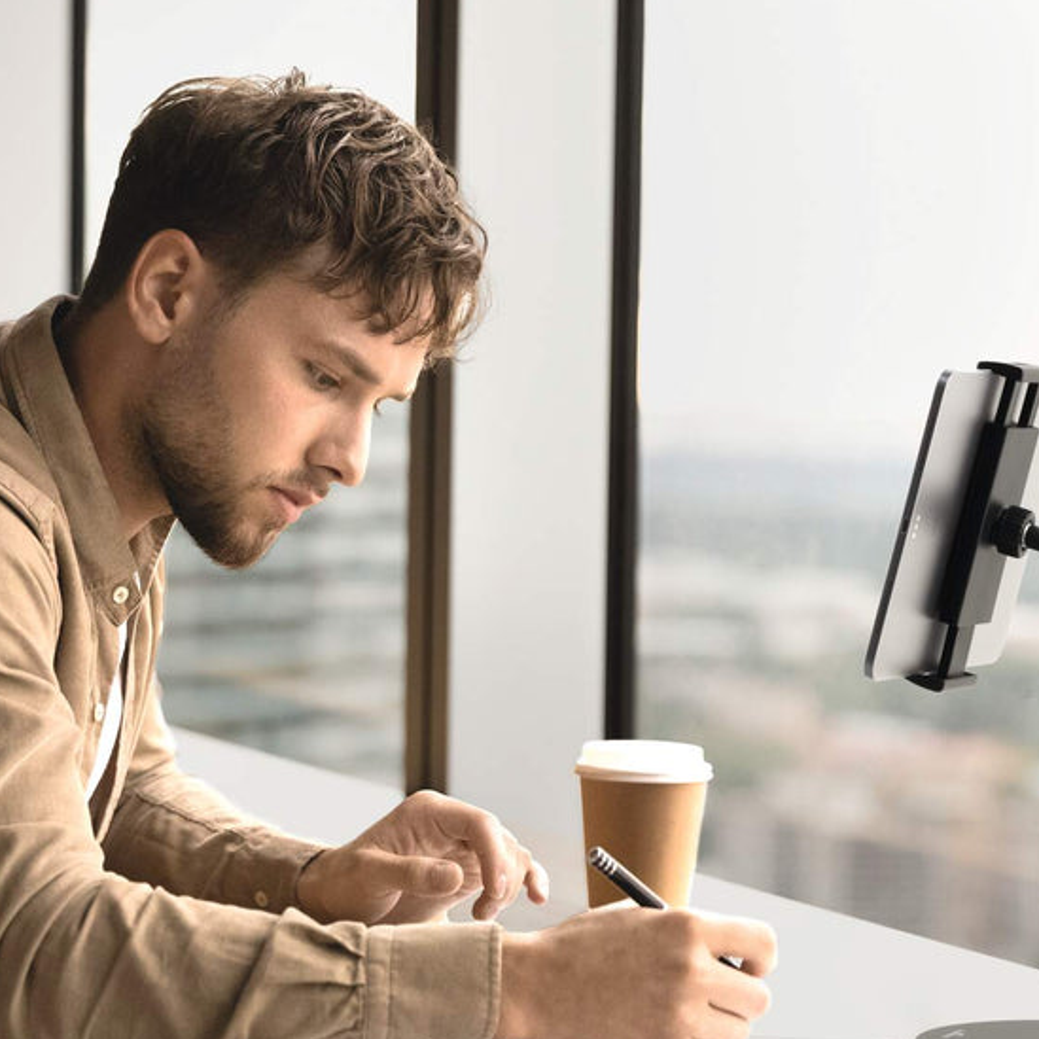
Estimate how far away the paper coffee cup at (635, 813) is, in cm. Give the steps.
Opposite edges: (670, 741), (670, 906)
True span ~ 11.2 cm
Apparent span = 906 - 741 = 165 px
Focal length ~ 2420 px
Depth = focal length * true span / apparent span = 2420 * 11.2 / 165 = 164.3 cm
